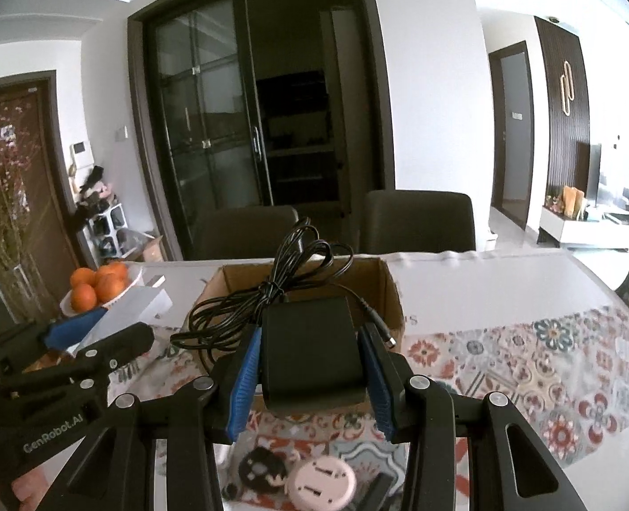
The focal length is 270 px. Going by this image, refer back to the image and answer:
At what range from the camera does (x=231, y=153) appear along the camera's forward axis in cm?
154.0

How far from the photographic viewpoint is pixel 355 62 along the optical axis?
129.7 cm

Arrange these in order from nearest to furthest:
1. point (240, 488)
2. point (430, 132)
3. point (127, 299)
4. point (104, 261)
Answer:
point (127, 299), point (240, 488), point (430, 132), point (104, 261)

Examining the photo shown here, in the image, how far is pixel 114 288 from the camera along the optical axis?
1.577ft

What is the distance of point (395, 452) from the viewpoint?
25.0 centimetres

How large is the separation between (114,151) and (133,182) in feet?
0.974

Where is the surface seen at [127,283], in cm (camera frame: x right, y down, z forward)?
(-49.3, 7.2, 59.6)

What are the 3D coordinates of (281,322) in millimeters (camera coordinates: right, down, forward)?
(-14, 29, 116)

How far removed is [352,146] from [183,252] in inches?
55.56

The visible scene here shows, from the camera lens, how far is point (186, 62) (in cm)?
127.2

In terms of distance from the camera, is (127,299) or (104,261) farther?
(104,261)

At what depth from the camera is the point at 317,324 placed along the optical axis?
114 millimetres

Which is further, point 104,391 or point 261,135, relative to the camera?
point 261,135

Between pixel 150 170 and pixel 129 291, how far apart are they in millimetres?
1788

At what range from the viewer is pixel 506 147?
2.745m

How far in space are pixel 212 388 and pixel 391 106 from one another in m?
1.450

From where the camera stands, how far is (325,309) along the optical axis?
0.120m
